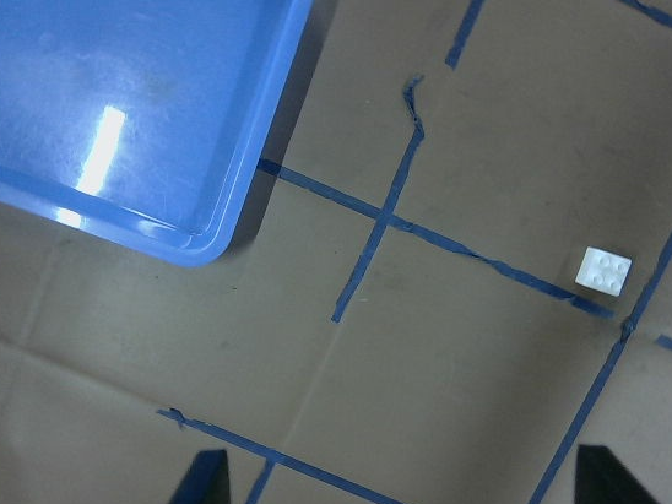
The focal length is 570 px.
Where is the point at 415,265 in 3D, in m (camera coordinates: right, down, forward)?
(0.069, 0.012, 0.489)

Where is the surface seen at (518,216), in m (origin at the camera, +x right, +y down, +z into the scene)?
(0.156, -0.030, 0.479)

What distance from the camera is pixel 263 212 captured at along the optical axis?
48.9cm

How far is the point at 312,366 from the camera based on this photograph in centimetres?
50.7

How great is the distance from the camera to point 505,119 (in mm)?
468

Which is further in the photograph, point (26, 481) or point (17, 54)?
point (26, 481)

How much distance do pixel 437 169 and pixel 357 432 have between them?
24.5 centimetres

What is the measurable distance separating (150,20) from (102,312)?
0.824 ft

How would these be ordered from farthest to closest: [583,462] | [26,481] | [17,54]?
[26,481]
[17,54]
[583,462]

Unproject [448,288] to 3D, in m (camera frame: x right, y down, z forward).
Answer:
(0.098, 0.032, 0.491)

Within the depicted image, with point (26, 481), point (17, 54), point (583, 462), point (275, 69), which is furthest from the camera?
point (26, 481)

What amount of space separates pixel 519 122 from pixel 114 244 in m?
0.360

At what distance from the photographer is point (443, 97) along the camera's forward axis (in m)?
0.468

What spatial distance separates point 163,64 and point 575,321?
41.4 centimetres

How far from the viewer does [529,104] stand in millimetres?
465

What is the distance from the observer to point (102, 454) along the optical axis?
0.528 meters

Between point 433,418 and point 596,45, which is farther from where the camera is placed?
point 433,418

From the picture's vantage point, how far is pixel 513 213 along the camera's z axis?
479 millimetres

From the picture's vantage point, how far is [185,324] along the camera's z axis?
1.661 ft

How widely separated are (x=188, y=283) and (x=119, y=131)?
140mm

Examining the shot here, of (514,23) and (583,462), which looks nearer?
(583,462)

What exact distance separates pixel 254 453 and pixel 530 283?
0.955 ft

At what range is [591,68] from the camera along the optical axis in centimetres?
45.9
